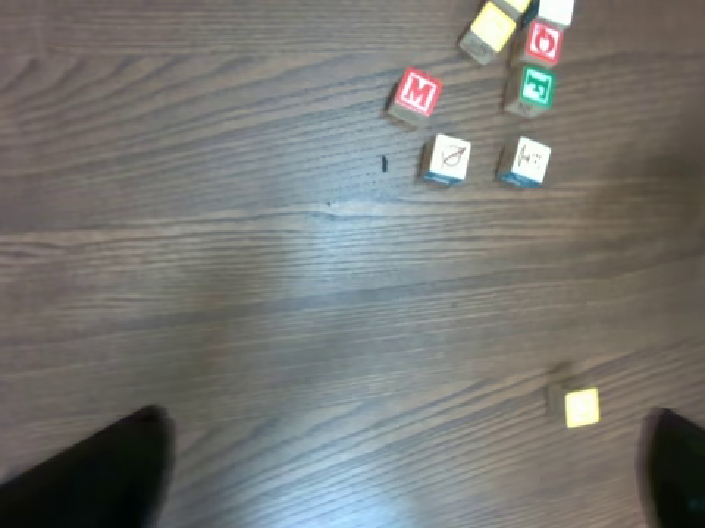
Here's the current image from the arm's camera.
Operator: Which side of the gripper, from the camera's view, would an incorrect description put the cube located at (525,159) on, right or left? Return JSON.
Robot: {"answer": "left"}
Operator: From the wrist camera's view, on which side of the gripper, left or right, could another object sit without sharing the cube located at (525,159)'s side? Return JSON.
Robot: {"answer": "left"}
